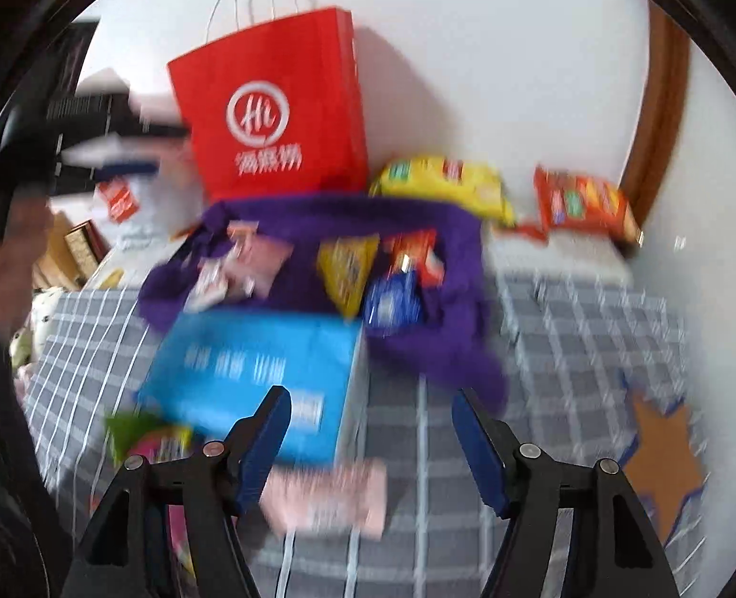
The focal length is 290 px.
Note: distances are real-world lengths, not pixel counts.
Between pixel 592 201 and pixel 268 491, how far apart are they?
50.5cm

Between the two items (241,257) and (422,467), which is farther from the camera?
(241,257)

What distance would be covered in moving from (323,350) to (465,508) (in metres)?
0.14

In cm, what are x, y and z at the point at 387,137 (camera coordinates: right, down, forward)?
(2.9, -24.1, 39.1)

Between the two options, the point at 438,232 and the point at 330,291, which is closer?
the point at 330,291

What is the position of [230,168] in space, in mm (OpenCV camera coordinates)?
(-187, -180, 340)

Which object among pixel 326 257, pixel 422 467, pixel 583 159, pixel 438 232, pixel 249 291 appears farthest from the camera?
pixel 583 159

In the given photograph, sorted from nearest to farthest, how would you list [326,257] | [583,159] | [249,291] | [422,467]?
[422,467]
[326,257]
[249,291]
[583,159]

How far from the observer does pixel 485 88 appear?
308mm

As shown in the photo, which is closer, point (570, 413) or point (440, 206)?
point (570, 413)

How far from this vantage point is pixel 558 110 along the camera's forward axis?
0.984ft

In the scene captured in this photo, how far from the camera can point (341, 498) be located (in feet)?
0.45

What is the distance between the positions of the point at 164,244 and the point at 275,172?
0.23 metres

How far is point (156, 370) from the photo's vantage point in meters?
0.17

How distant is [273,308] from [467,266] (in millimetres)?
178

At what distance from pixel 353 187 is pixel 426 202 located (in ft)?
0.30

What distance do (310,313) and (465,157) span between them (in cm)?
33.6

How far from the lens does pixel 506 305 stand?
0.25 metres

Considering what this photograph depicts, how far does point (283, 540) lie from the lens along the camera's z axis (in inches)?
5.34

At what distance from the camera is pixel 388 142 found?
397mm

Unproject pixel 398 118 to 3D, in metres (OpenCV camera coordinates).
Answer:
(0.042, -0.262, 0.366)

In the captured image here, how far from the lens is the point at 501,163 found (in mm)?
392

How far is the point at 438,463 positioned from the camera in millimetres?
169
